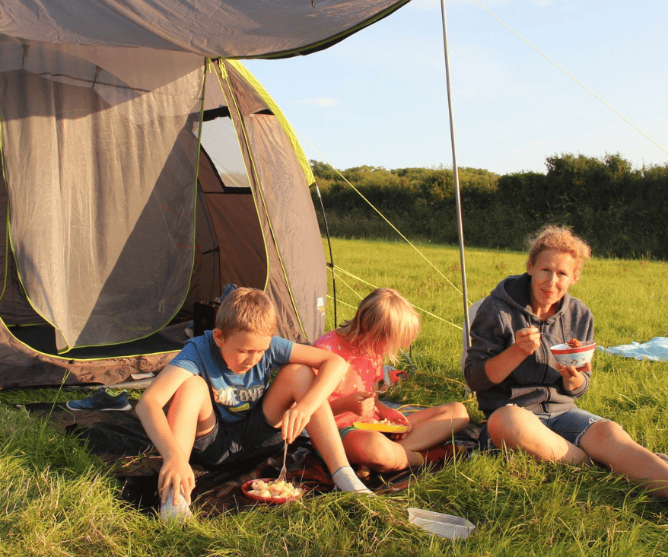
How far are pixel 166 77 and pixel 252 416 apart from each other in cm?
240

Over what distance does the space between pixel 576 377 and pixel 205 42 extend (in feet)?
6.90

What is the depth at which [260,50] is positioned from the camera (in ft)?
10.8

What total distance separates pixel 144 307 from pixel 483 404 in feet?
7.77

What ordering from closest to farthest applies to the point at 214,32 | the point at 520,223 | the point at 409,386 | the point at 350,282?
the point at 214,32
the point at 409,386
the point at 350,282
the point at 520,223

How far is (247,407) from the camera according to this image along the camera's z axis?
8.00 ft

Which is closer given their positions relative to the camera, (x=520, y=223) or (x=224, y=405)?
(x=224, y=405)

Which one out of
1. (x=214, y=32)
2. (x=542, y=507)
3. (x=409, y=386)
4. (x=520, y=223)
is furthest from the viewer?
(x=520, y=223)

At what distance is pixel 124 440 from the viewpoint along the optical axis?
2.60 metres

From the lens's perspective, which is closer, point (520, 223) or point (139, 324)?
point (139, 324)

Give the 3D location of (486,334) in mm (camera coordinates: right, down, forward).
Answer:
(547, 199, 2548)

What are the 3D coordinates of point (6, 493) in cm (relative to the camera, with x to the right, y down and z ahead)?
(-94, 62, 200)

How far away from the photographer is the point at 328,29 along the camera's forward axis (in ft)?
10.6

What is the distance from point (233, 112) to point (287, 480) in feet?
8.02

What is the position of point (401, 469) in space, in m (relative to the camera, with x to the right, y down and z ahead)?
(0.23, 0.66, 2.46)

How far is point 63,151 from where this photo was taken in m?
3.78

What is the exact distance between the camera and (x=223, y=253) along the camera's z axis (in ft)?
16.5

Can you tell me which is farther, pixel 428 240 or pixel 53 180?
pixel 428 240

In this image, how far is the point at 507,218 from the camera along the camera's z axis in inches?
555

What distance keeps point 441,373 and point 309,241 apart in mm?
1211

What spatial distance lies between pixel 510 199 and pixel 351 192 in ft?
14.2

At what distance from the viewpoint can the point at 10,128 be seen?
3.55m

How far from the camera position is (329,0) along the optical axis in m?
3.03
